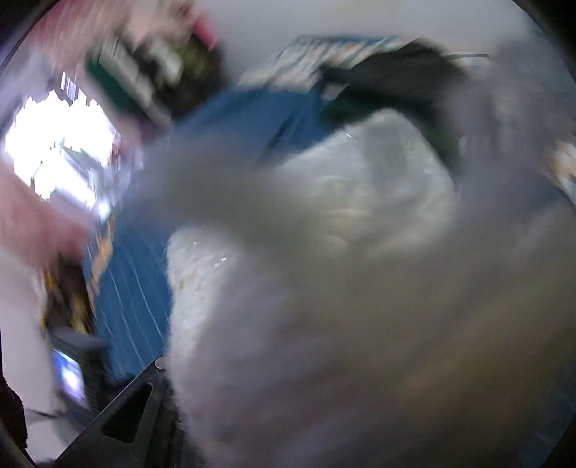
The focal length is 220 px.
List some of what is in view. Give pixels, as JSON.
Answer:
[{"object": "blue sheet", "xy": [136, 288]}, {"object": "bright window", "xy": [61, 143]}]

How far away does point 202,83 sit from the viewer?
130.7cm

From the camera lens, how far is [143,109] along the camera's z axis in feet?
3.434

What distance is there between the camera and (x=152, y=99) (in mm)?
1009
